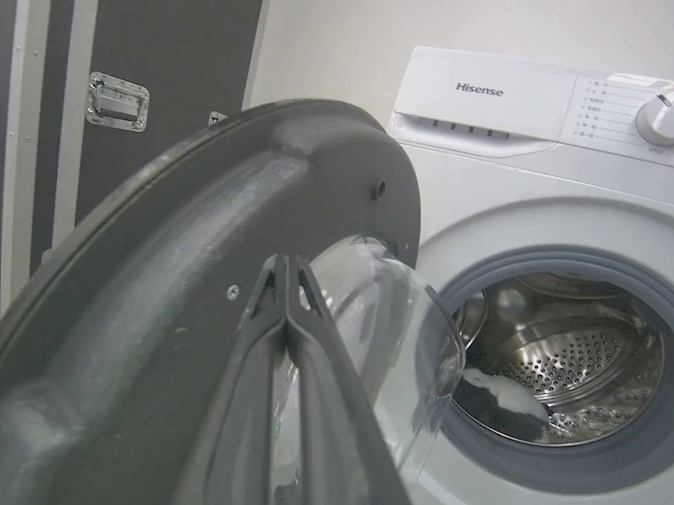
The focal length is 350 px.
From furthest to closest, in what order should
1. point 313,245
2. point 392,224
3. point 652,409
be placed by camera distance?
1. point 652,409
2. point 392,224
3. point 313,245

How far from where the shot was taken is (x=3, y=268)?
58.1 centimetres

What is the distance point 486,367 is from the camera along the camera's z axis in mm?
843

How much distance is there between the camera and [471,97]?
476 mm

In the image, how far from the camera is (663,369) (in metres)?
0.479

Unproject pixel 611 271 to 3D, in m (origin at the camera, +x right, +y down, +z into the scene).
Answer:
(0.308, 0.022, 0.420)

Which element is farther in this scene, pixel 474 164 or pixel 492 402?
pixel 492 402

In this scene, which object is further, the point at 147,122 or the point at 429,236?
the point at 147,122

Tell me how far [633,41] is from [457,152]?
0.331m

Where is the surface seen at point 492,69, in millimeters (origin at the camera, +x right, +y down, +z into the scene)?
(205, -244, 473)

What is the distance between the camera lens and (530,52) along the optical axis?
1.967 feet

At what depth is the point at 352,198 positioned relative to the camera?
0.743 ft

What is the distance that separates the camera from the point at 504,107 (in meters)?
0.464

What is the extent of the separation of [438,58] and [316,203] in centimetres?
42.2

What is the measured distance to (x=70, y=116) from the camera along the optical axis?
595 mm

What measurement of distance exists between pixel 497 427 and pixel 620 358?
31.7cm

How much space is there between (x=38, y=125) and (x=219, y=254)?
0.687 meters

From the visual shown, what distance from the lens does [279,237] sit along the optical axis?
6.72 inches

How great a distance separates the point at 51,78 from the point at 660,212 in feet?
3.019

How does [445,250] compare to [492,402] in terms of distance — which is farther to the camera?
[492,402]

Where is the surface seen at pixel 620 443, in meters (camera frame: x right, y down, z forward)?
(0.390, 0.264, 0.510)

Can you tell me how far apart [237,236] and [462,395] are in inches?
24.74

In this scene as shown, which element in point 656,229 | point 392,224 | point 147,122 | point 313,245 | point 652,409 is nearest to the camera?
point 313,245
